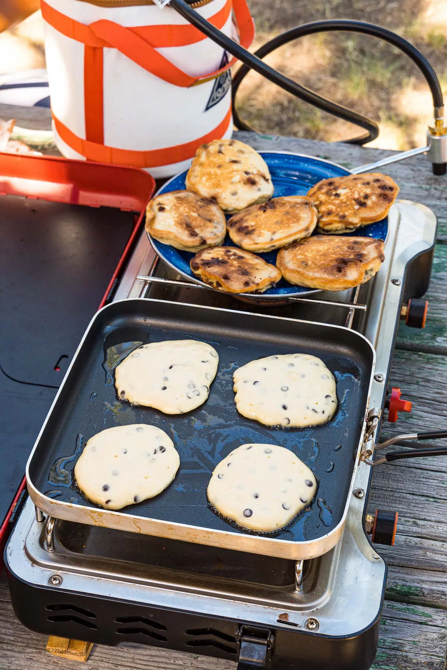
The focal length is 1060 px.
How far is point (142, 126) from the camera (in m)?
1.166
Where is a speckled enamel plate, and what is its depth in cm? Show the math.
Location: (283, 184)
Edge pixels: (163, 260), (348, 174)
Size in the image = sqrt((348 - 163)**2 + (260 - 174)**2) = 204 px
Actual size ~ 22.3 cm
Depth = focal length * actual size / size in the image = 1060 * 22.3 / 204 = 115.9 cm
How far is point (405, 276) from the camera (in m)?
1.087
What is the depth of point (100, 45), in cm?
109.0
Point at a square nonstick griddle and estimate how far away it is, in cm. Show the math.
Location: (203, 422)
Edge pixels: (40, 435), (364, 406)
Size in the image = sqrt((364 - 40)**2 + (435 - 406)**2) = 325 px
Actual size ~ 28.6 cm
Depth = focal length * actual size / size in the image = 1060 * 28.6 / 325 = 93.3 cm
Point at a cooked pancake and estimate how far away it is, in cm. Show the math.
Location: (331, 262)
Edge pixels: (277, 266), (383, 258)
Size in the image = sqrt((383 - 277)**2 + (266 - 258)**2) = 106 px
Actual size ~ 10.1 cm
Depth = focal length * actual size / size in the image = 1060 * 10.1 / 106 = 101.0 cm
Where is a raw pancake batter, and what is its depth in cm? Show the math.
Location: (261, 487)
Edge pixels: (206, 490), (315, 484)
Size in the image = sqrt((315 - 206)**2 + (490 - 484)**2) = 109 px
Actual size ~ 8.9 cm
Depth = focal length * actual size / size in the image = 1060 * 8.9 / 109 = 86.6 cm
